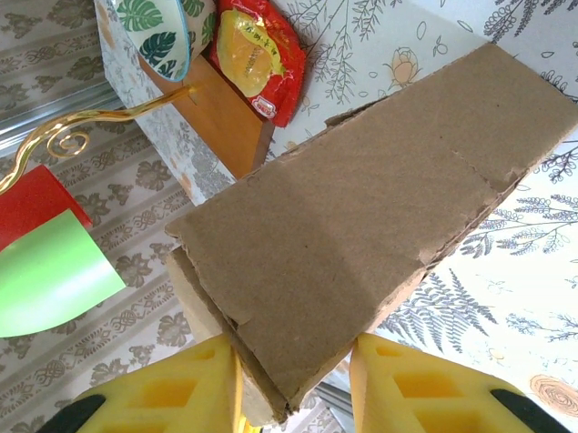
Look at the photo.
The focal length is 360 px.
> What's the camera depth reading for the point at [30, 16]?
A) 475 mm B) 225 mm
A) 475 mm
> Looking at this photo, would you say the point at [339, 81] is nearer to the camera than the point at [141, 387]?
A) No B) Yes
A) No
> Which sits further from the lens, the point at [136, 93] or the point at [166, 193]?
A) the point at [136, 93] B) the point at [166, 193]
B) the point at [166, 193]
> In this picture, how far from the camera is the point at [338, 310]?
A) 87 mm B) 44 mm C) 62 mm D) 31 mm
A) 87 mm
